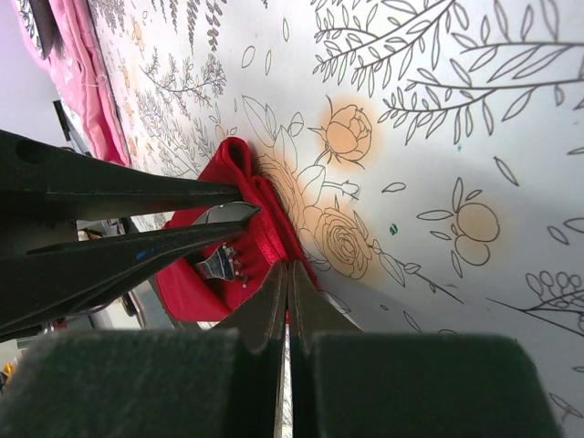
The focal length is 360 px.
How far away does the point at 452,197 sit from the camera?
0.086m

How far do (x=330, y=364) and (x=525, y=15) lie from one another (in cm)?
6.9

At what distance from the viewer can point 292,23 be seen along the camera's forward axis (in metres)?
0.109

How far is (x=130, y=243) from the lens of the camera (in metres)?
0.126

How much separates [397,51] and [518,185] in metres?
0.041

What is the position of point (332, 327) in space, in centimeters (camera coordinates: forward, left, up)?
(8.2, -0.9, -2.4)

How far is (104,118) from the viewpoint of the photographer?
33.7 cm

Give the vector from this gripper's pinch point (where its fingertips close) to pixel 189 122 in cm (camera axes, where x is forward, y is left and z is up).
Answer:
(5.3, 5.7, 7.6)

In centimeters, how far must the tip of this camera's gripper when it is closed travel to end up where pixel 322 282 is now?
1.5

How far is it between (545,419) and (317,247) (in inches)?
4.43

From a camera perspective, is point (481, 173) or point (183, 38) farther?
point (183, 38)

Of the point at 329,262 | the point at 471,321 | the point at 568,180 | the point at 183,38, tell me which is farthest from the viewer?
the point at 183,38

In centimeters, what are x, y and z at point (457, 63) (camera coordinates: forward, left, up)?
(7.4, -3.4, 3.3)

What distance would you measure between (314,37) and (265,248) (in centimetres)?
8.3

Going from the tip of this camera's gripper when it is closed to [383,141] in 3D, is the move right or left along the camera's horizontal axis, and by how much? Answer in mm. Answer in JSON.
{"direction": "right", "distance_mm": 26}

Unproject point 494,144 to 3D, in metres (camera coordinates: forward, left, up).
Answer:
(0.074, -0.042, 0.016)

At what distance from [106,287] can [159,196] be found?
0.041 meters

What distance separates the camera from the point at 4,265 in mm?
99

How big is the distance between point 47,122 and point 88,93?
58.0 centimetres

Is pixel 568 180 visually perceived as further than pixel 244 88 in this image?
No

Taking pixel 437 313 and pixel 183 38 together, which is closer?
pixel 437 313

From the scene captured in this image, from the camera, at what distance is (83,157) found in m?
0.121

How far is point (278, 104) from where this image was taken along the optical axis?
0.422 ft

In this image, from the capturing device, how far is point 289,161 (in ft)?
0.446

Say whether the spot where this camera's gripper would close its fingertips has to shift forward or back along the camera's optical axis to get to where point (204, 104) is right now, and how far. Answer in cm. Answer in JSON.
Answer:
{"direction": "forward", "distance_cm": 2.9}

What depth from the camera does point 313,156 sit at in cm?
12.4

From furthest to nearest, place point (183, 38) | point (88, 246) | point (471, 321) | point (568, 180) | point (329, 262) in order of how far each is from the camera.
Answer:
point (183, 38)
point (329, 262)
point (88, 246)
point (471, 321)
point (568, 180)
